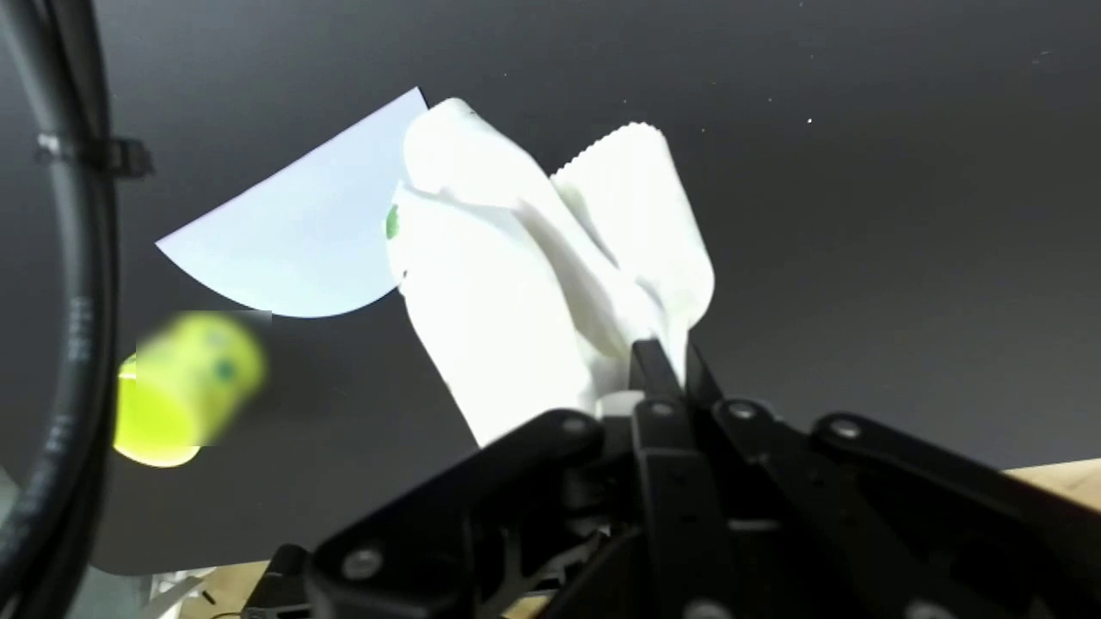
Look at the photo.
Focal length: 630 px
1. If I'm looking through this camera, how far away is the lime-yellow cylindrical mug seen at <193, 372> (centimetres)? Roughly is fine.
48
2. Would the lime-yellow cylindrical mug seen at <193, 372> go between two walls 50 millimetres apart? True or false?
False
